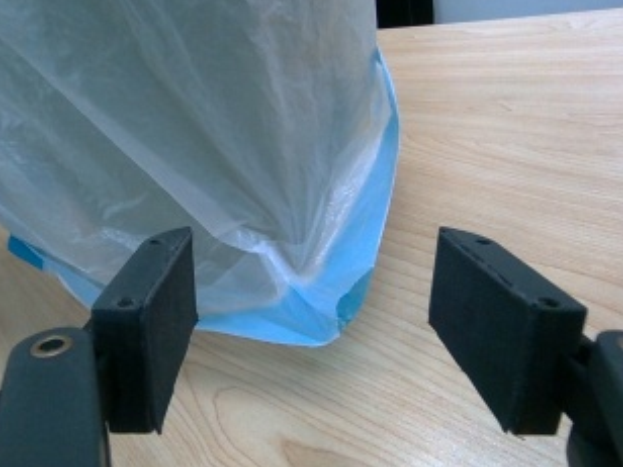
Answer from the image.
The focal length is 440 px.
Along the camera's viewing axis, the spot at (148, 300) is 7.2 cm out.
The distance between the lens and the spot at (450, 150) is 31.0 cm.
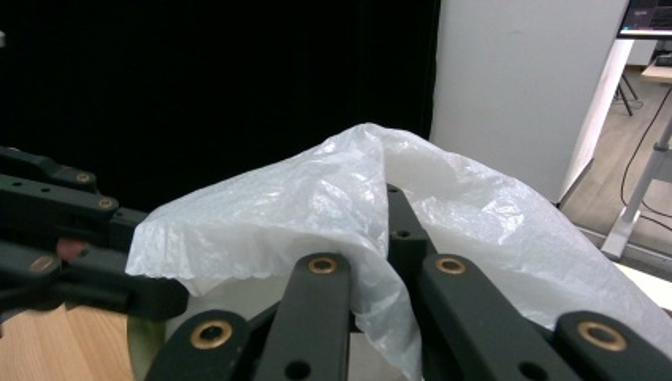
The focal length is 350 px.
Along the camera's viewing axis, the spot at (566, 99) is 151.2 cm out.
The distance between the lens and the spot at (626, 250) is 144.9 cm.
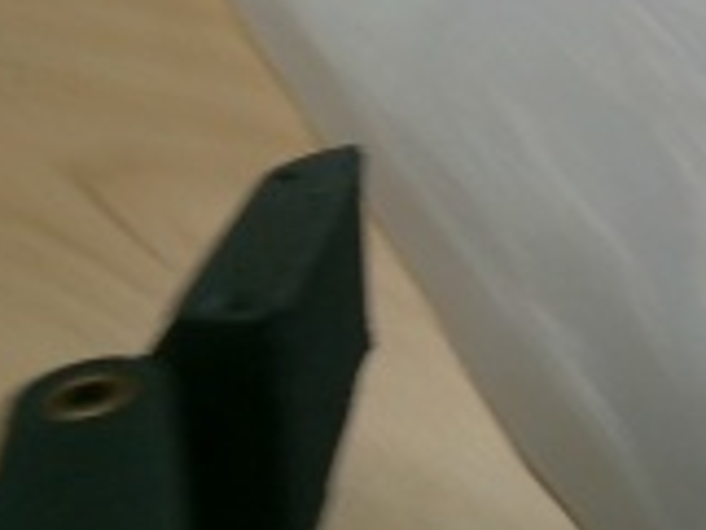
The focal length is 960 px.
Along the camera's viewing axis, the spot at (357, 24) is 17.6 cm out.
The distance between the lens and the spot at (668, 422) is 12.8 cm.
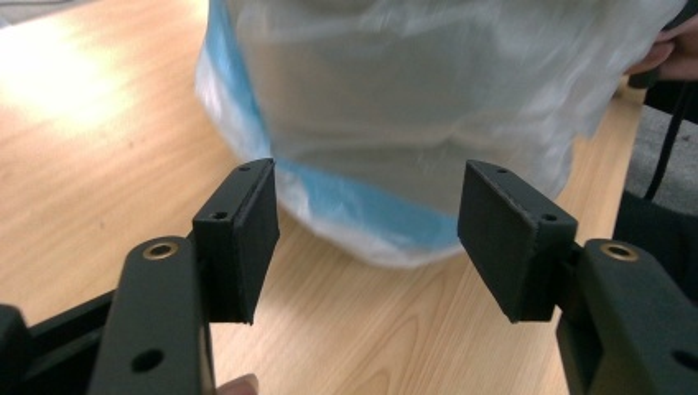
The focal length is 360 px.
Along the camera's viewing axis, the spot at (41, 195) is 25.4 cm out.
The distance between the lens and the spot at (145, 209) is 25.6 cm.
